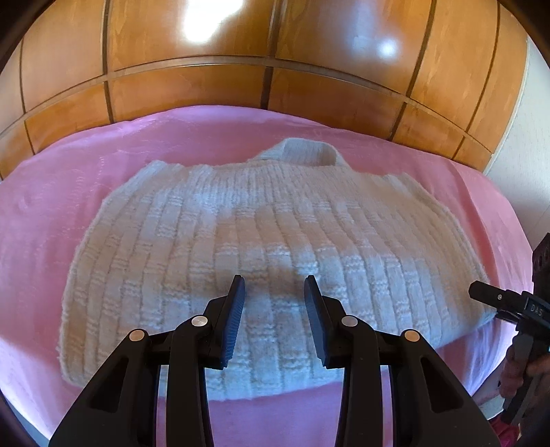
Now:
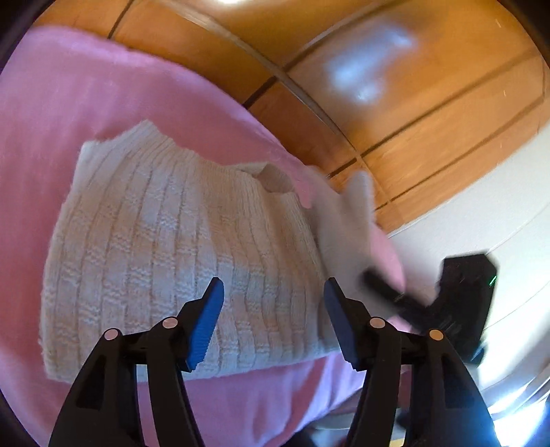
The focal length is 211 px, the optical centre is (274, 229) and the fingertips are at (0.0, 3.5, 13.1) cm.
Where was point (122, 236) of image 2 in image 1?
[121, 257]
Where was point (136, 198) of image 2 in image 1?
[138, 223]
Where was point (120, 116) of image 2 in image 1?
[133, 171]
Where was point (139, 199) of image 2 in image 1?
[140, 223]
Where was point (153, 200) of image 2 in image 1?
[152, 219]
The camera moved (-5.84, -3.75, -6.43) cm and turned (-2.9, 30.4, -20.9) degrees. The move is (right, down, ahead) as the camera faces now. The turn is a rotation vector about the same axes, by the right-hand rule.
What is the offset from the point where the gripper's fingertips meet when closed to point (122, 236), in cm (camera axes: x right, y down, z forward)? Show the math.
In image 1: (121, 257)
Lens distortion: too large to triangulate
Depth by eye ≈ 11.7 cm
Right of the camera ≈ -10.4 cm
Down from the camera ≈ 0.5 cm
Offset = (right, down, depth) - fingertips = (-10.4, 0.5, 11.7) - (0.0, 3.5, 13.1) = (-10.4, -3.0, -1.4) cm
Between the fingers? no
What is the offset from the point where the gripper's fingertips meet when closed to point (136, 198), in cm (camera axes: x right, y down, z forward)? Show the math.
In image 1: (138, 223)
Lens distortion: significant, but it mostly cancels in the depth
With the camera's turn undone = (138, 223) rotated by (2.9, -30.4, 20.9) degrees = (-113, 81)
Shift in x = -113 - 136 = -249 px
Pixels from centre = -113 - 274 = -387 px
Depth = (focal length * move right - pixels from centre * move ahead) / shift = (211 * (-5.84) - (-387) * (-6.43)) / (-249) = (-1232.24 - 2488.41) / (-249) = -3720.65 / (-249) = 14.9 cm
Right of the camera ≈ -11.6 cm
Down from the camera ≈ -2.6 cm
Offset = (right, down, depth) - fingertips = (-11.6, -2.6, 14.9) - (0.0, 3.5, 13.1) = (-11.6, -6.1, 1.8) cm
Between the fingers? no
